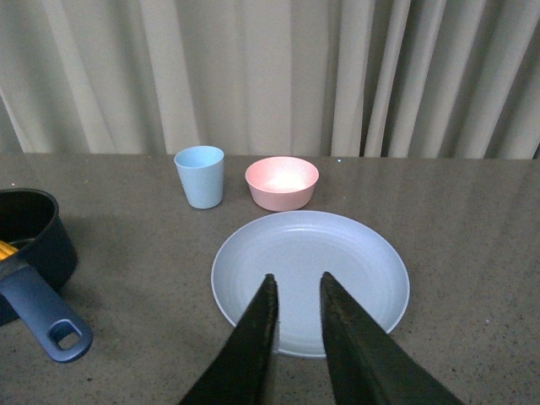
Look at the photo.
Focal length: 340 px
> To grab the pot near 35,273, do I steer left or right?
Left.
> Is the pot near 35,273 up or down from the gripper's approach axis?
It's down in the gripper's frame.
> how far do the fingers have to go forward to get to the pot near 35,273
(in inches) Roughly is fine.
6 in along the approach axis.
